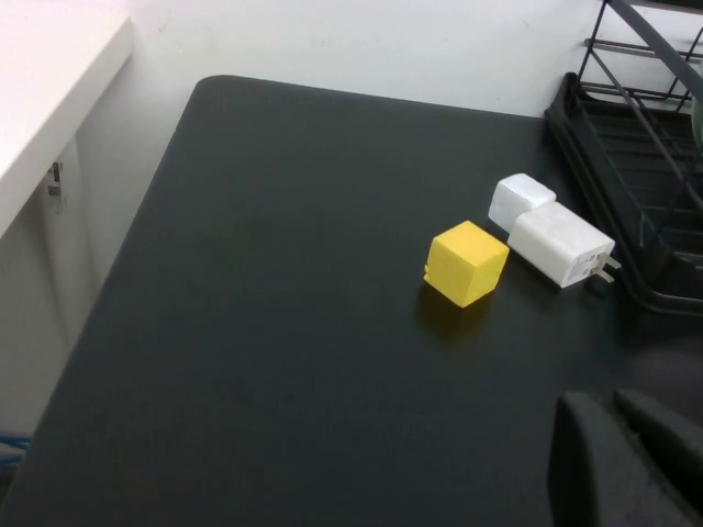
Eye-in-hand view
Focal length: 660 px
Of the surface at 58,411 and the surface at 57,126, the shallower in depth is the surface at 58,411.
In the comparison between the surface at 293,78 and the surface at 631,463, the closer to the camera is the surface at 631,463.
Measured from the camera, the surface at 209,98 is 625 mm away.
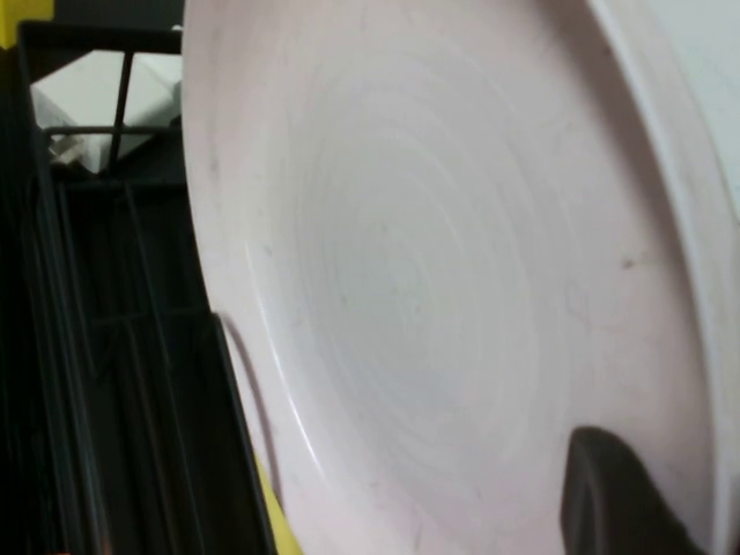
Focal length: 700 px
Of the surface at 16,147 and the surface at 402,312, the shallower in depth is the surface at 402,312.
In the comparison between the surface at 215,65 and the surface at 130,310, the closer to the camera is the surface at 215,65.
Measured from the camera, the surface at 413,28 is 151 mm away.
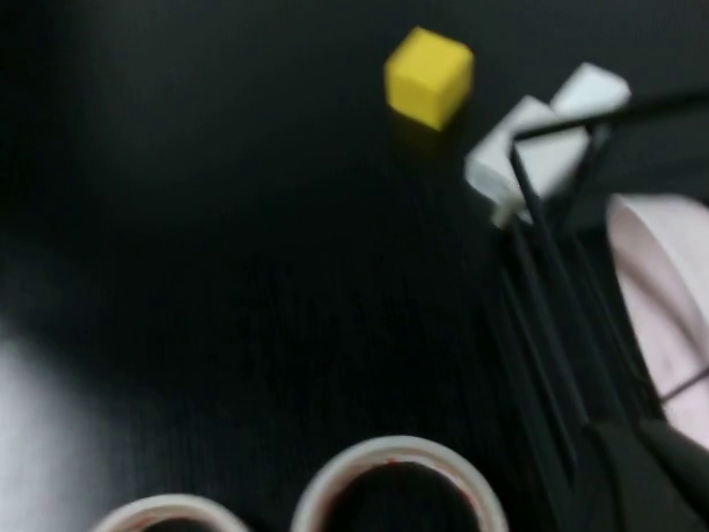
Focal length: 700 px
Of the surface at 534,501 and the surface at 214,113, the shallower in depth is the surface at 534,501.
In the comparison between the surface at 429,155 and the surface at 58,489, the closer to the camera is the surface at 58,489.
Measured from the camera, the surface at 144,170 is 420 mm away.
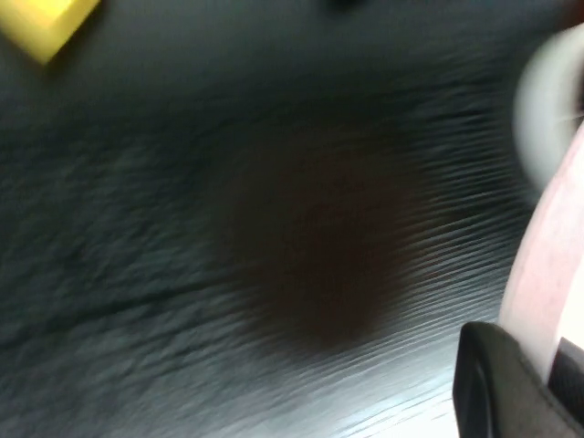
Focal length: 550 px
Of the surface at 55,235 and the surface at 383,357, the shallower in depth is the surface at 55,235.
In the comparison between the surface at 23,399 and the surface at 492,302, the closer to the camera is the surface at 23,399.
Measured from the camera, the surface at 511,412 is 78 mm away.
